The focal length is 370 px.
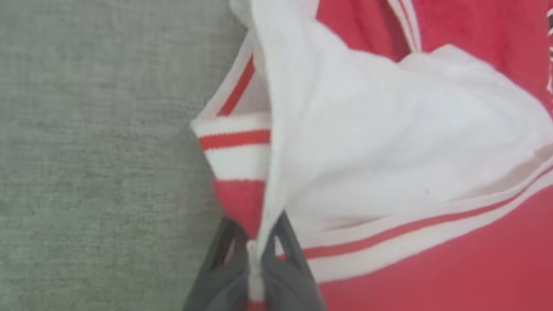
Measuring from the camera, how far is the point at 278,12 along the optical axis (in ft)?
0.339

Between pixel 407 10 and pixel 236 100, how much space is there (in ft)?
0.281

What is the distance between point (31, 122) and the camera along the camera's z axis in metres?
0.118

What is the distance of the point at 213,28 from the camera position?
0.464 ft

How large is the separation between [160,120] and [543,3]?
0.607 feet

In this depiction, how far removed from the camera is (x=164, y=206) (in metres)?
0.125

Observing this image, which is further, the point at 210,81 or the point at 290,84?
the point at 210,81

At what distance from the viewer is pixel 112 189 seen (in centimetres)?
12.1

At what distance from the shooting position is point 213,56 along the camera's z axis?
0.456 ft

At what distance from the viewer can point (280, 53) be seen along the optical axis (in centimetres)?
9.9

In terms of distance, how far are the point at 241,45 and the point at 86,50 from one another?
0.054 m

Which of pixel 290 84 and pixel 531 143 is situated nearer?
pixel 290 84

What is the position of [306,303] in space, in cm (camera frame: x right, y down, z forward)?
(0.6, 2.9, 7.1)

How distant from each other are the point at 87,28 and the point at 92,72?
0.052ft

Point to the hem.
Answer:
(253,289)

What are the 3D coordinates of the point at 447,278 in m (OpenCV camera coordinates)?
(0.071, 0.051, 0.151)

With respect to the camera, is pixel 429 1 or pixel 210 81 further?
pixel 429 1

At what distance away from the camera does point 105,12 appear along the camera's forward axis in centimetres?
13.1
